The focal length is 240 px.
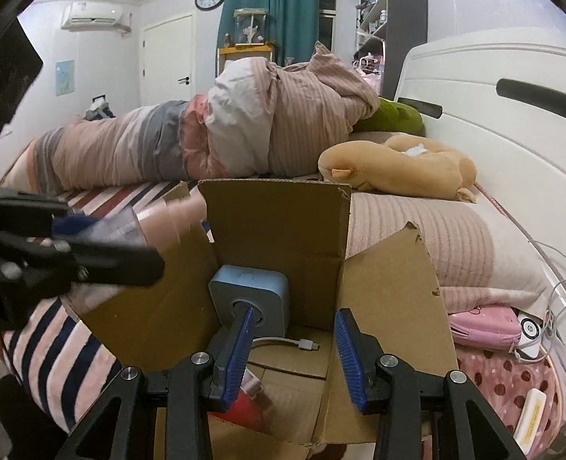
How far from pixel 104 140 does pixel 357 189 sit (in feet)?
2.408

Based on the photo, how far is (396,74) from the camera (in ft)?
3.539

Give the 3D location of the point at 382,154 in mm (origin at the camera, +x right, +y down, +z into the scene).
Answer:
(177, -139, 396)

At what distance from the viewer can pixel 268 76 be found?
0.503 m

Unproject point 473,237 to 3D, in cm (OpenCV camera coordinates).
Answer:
(25.1, 0.3, 24.7)

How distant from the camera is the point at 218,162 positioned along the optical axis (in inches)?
24.36

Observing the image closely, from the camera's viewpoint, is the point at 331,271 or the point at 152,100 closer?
the point at 331,271

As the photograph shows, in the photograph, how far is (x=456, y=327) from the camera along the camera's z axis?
0.213 metres

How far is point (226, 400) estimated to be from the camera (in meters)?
0.061

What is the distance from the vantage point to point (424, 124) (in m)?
0.788

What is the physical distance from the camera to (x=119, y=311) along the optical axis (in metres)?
0.131

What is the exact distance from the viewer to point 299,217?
193 millimetres

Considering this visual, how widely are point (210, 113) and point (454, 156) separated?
0.587 m

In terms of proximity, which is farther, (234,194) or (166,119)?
(166,119)

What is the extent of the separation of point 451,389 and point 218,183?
0.203 meters

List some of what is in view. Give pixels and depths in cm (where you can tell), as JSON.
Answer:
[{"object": "pink pouch", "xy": [484, 326], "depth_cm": 19.8}, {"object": "light blue cube charger", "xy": [249, 299], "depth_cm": 22.7}, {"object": "open cardboard box", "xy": [292, 236], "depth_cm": 20.6}, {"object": "white headboard", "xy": [508, 122]}, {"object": "rolled duvet", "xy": [213, 126], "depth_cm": 54.9}, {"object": "tan plush toy", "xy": [402, 165], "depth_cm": 38.1}]

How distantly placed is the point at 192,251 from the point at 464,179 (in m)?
0.497

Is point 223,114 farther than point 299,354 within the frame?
Yes
